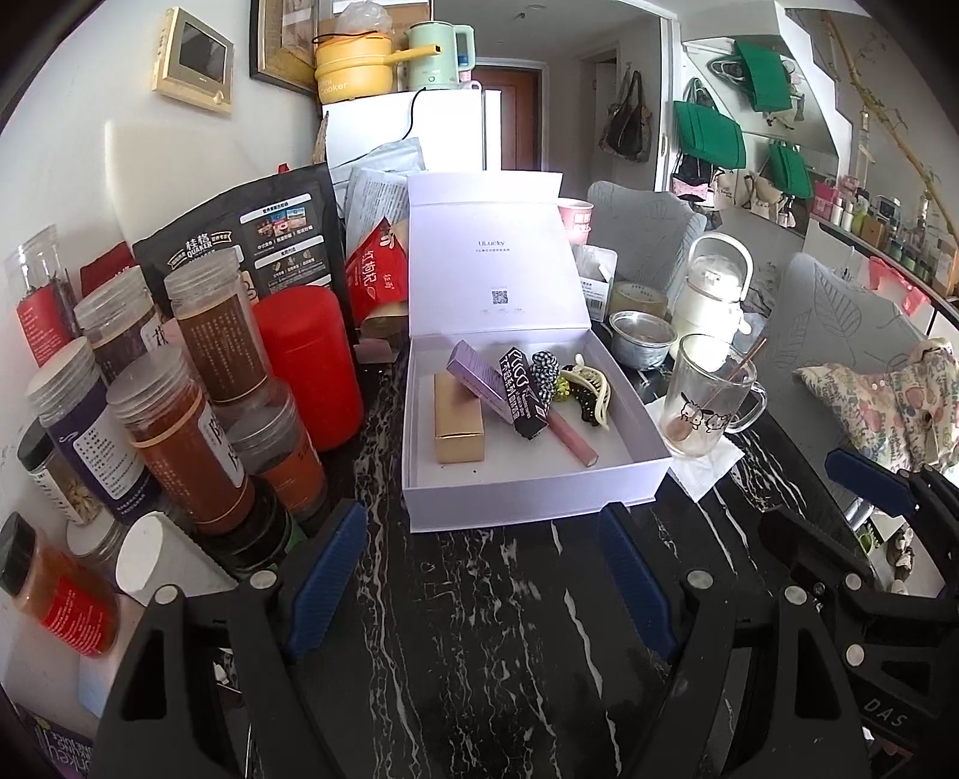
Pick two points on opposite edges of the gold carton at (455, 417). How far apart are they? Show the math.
Physical size ≈ 4.4 cm
Endpoints: (434, 418), (481, 416)
Apparent size = √((481 - 434)² + (418 - 416)²) = 47 px
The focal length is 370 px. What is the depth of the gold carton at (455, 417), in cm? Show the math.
Depth = focal length · physical size / apparent size = 370 · 4.4 / 47 = 34.6 cm
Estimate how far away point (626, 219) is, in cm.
78.5
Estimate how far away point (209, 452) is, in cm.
17.3
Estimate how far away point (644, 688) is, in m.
0.181
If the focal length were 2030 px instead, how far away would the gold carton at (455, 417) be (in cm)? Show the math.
Depth = focal length · physical size / apparent size = 2030 · 4.4 / 47 = 190.0 cm
